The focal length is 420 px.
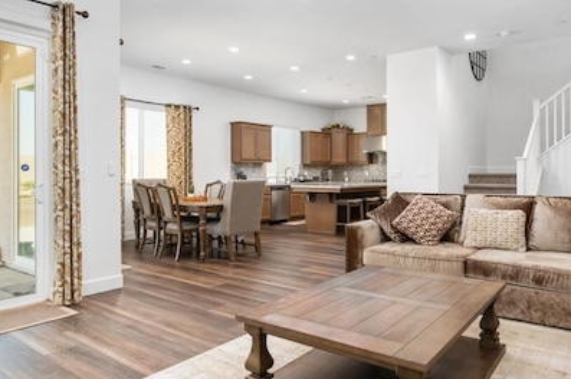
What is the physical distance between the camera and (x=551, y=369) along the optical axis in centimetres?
219

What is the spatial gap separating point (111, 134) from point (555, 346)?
162 inches

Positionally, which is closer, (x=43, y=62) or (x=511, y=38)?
(x=43, y=62)

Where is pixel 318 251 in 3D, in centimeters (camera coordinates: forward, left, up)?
(592, -49, -87)

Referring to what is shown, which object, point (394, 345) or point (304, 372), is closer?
point (394, 345)

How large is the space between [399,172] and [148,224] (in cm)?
359

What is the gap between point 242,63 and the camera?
6891 millimetres

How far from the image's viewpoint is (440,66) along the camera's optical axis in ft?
18.7

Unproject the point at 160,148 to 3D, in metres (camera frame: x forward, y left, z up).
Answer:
(7.90, 2.17, 0.74)

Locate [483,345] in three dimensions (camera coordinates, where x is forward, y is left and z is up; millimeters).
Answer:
(2381, -1179, -924)

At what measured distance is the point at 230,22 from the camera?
4.99 metres

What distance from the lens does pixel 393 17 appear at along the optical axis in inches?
183

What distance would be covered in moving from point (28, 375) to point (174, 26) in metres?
4.02

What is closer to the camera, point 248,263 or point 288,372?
point 288,372

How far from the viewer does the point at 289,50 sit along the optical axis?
20.1ft

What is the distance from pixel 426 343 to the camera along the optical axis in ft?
5.38

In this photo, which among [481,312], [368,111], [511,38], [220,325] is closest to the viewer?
[481,312]

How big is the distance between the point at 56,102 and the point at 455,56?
5.35 m

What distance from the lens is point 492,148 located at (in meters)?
7.92

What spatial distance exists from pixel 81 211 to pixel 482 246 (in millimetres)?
3572

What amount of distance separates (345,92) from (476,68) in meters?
2.94

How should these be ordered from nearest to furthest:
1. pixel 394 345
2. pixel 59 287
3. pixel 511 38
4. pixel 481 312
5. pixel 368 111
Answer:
1. pixel 394 345
2. pixel 481 312
3. pixel 59 287
4. pixel 511 38
5. pixel 368 111

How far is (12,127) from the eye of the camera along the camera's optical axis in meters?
3.88
